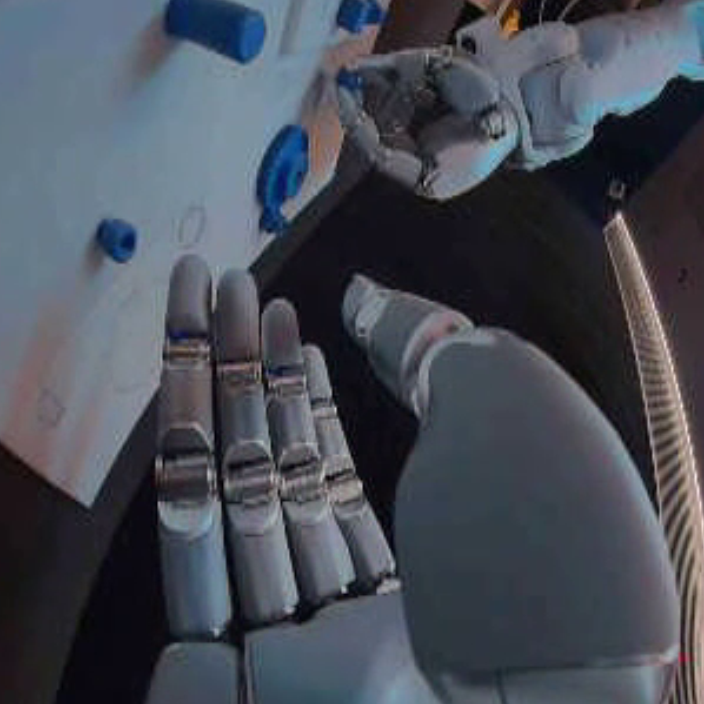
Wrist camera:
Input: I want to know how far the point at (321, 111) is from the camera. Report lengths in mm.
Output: 290 mm
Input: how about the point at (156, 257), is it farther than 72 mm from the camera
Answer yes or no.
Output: yes
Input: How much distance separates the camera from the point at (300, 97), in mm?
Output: 238 mm
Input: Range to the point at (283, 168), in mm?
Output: 258 mm
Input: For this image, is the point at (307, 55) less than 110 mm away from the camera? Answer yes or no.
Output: no
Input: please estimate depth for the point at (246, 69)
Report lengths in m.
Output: 0.16 m
